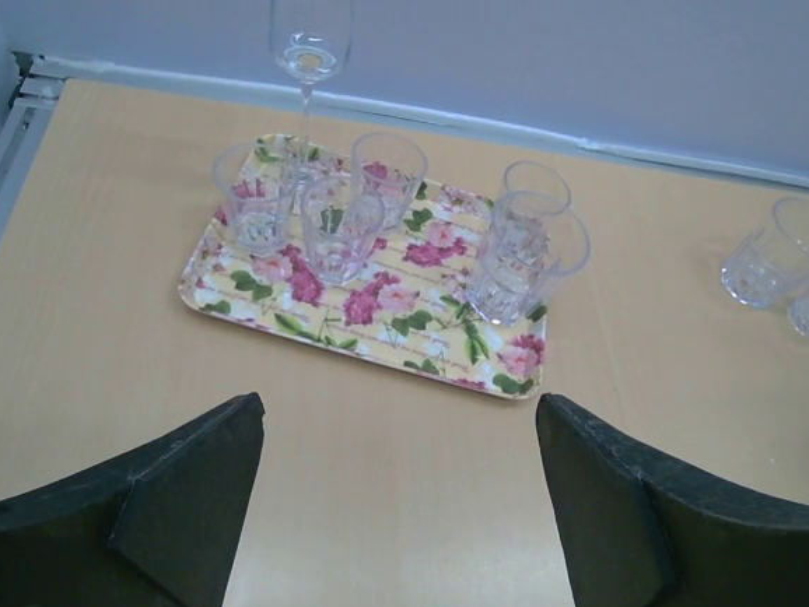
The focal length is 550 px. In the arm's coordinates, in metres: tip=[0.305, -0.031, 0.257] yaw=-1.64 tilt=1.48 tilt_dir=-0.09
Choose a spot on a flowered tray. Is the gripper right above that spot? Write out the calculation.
Flowered tray: pixel (403, 315)
Where the gripper would land: (327, 579)
Error right in the picture ≈ 0.045 m
Error up in the picture ≈ 0.208 m
Picture right, in the arm's axes = (cos(yaw), sin(yaw)) = (cos(-1.64), sin(-1.64)) = (-0.069, -0.998)
Picture up, in the arm's axes = (-sin(yaw), cos(yaw)) = (0.998, -0.069)
Move = error right · picture right + error up · picture up = 0.045 · (-0.069, -0.998) + 0.208 · (0.998, -0.069) = (0.204, -0.059) m
Goal = tip + move = (0.305, -0.031) + (0.204, -0.059) = (0.509, -0.090) m
Distance to move = √(0.204² + (-0.059)²) = 0.212 m
Lined up (within 0.02 m)? 0.212 ≥ 0.02, so no
